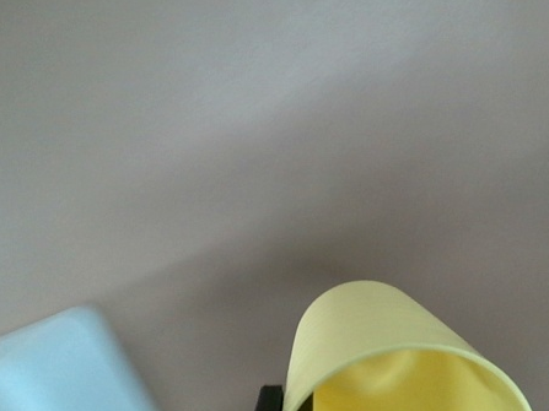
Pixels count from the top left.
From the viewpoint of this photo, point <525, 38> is 27.7cm away.
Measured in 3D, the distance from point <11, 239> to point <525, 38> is 35.2cm.
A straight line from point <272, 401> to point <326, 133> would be 19.1cm long.
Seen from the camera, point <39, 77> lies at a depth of 30.7cm.
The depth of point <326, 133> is 29.9cm.
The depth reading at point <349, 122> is 29.7cm.
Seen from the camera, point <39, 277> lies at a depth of 33.7cm.
